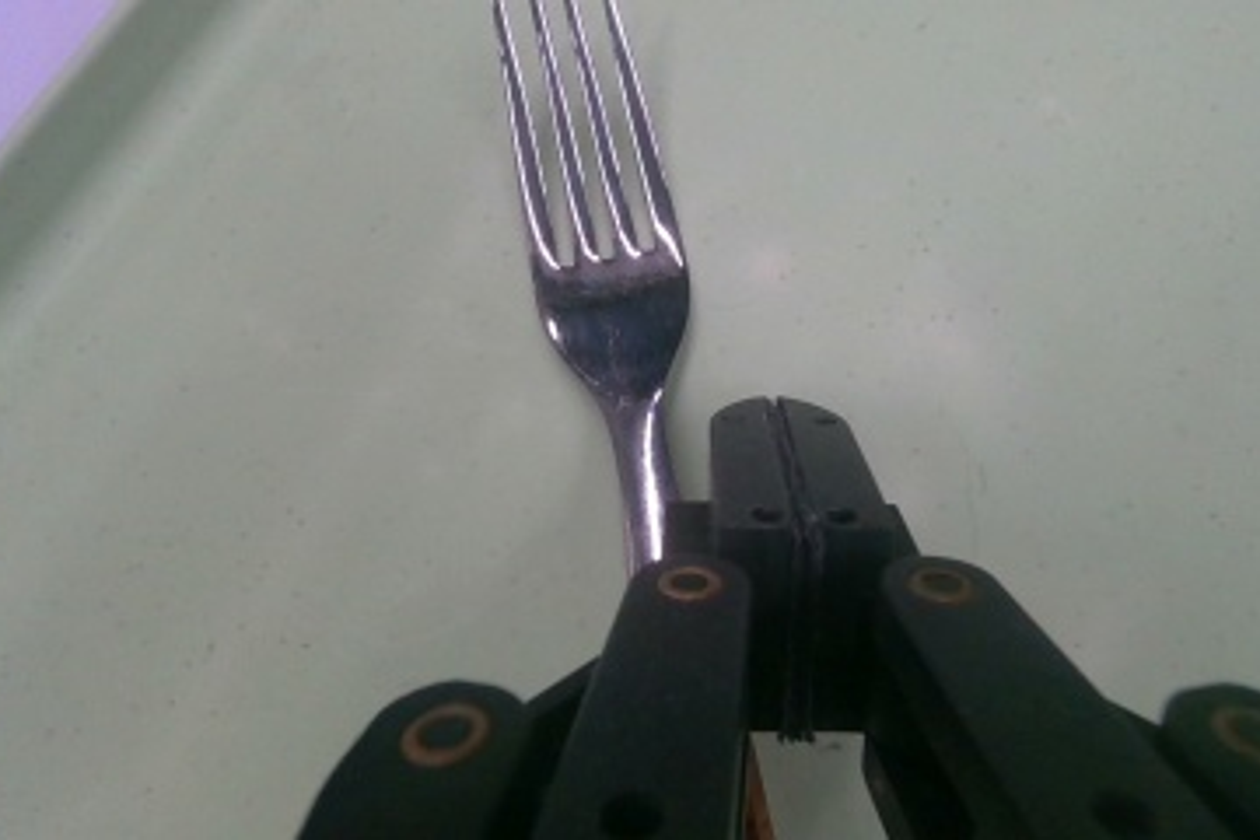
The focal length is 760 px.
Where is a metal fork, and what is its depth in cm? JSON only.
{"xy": [607, 288], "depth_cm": 12.1}
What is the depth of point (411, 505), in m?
0.115
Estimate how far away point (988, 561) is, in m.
0.111
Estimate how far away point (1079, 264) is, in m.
0.122
